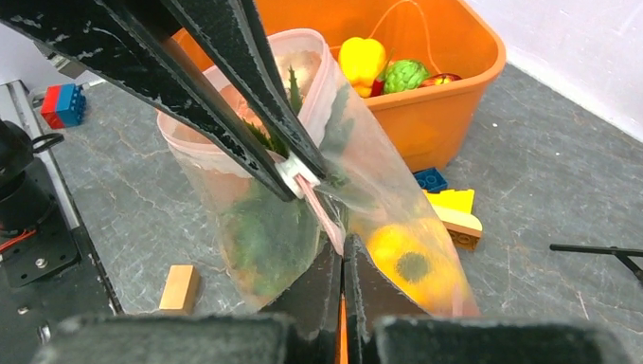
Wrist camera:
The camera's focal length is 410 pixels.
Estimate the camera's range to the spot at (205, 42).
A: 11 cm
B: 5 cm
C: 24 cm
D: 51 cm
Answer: A
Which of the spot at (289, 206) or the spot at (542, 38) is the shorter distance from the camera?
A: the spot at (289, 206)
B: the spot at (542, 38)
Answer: A
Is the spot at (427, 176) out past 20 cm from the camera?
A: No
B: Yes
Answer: B
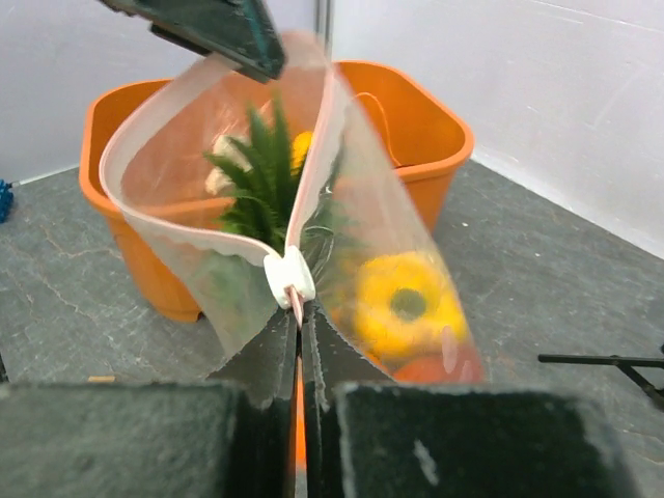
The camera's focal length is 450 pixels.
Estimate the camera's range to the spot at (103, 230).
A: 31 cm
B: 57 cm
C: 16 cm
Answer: B
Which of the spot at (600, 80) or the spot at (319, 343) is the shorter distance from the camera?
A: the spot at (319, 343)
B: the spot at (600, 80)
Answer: A
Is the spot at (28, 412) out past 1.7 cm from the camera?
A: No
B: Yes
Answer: B
